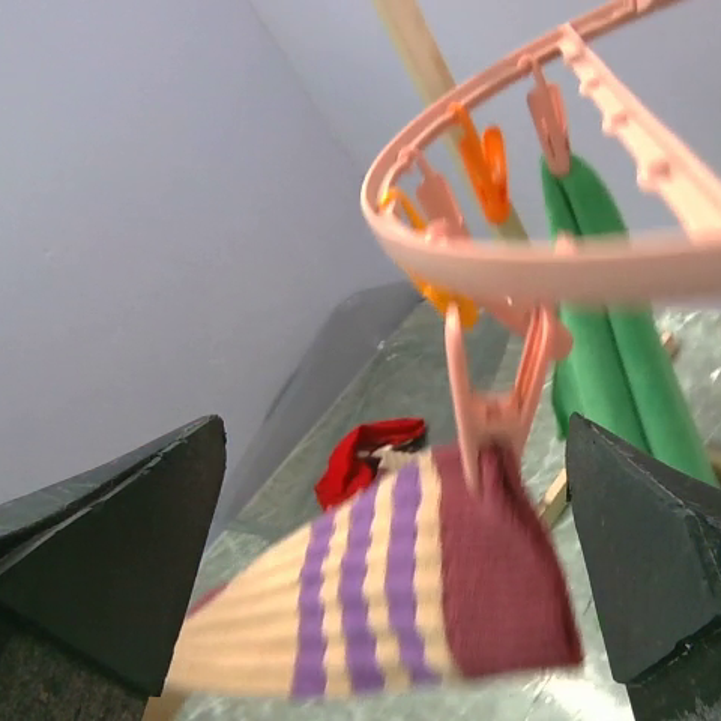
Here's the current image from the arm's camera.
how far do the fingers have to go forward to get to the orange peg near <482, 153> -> approximately 235 millimetres
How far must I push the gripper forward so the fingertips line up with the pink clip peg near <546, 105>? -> approximately 283 millimetres
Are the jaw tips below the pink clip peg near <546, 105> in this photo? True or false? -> true
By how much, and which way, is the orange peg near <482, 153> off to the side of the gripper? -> right by 45 millimetres
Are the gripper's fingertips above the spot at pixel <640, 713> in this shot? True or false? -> true
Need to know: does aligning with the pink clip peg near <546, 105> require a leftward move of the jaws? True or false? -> false
